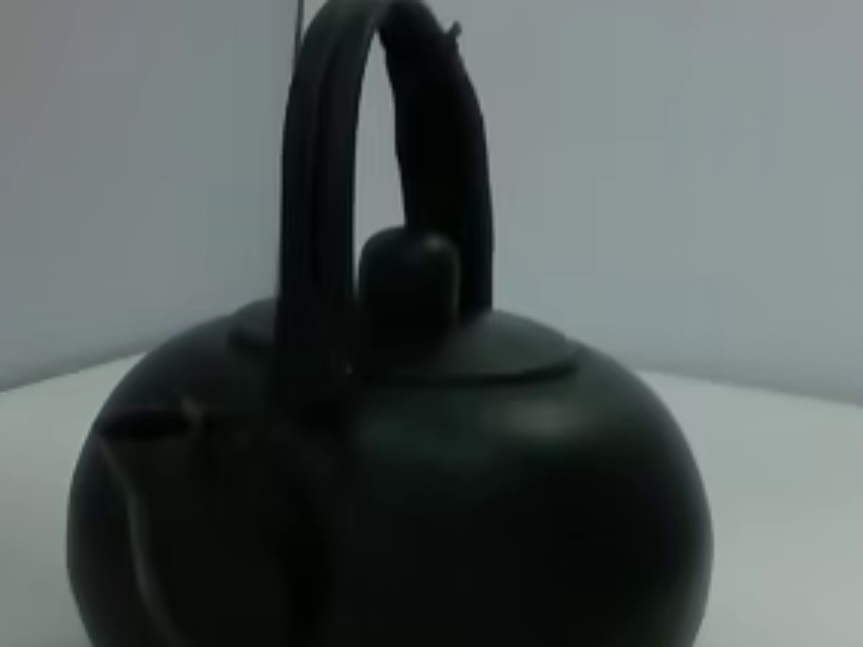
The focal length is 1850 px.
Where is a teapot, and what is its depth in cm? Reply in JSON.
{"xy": [390, 536], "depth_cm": 33.0}
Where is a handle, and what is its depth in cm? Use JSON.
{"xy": [439, 110], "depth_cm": 40.2}
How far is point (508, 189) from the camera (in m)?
0.798
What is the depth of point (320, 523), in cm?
32.8
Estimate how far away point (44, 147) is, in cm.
67.0
